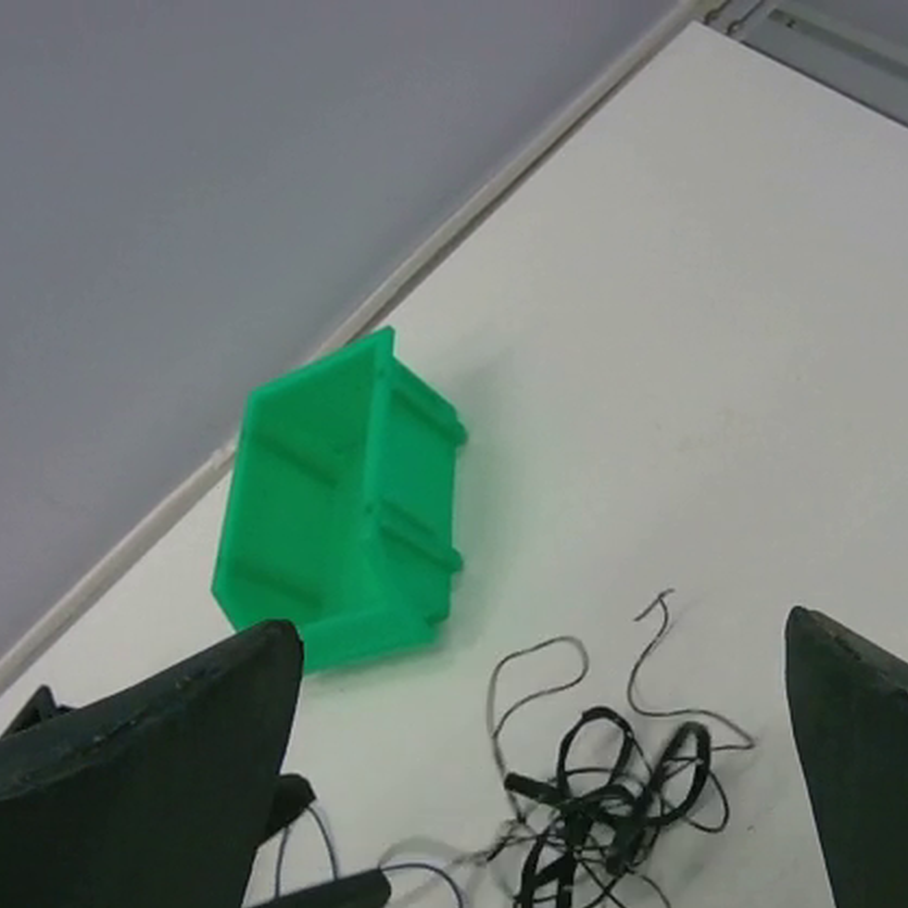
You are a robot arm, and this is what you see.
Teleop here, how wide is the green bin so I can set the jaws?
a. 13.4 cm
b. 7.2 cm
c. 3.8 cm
a
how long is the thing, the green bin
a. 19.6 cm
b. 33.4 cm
a
